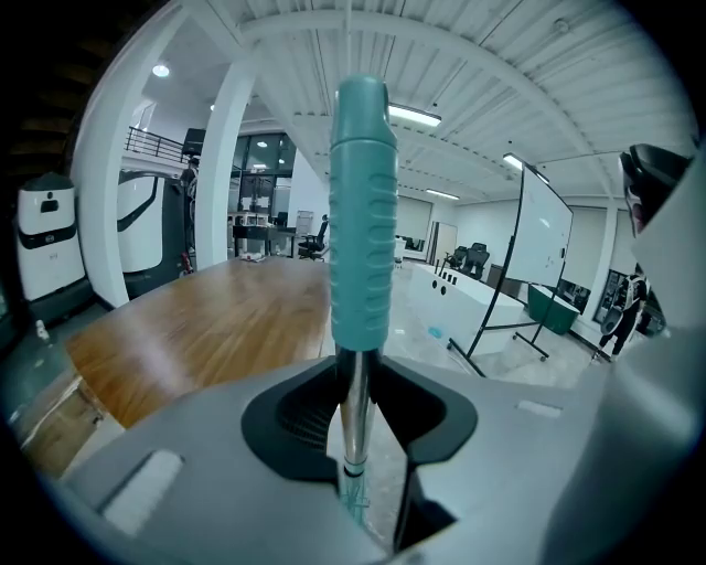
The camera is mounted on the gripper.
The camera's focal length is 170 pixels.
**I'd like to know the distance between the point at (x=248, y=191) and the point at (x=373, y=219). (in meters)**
~8.12 m

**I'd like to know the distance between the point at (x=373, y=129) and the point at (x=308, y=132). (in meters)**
~4.01 m

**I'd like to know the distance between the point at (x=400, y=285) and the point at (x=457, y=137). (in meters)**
~2.96 m

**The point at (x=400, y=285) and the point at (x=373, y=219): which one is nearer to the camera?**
the point at (x=373, y=219)

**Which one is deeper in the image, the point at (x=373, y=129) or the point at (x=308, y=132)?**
the point at (x=308, y=132)

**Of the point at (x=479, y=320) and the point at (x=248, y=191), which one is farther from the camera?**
the point at (x=248, y=191)

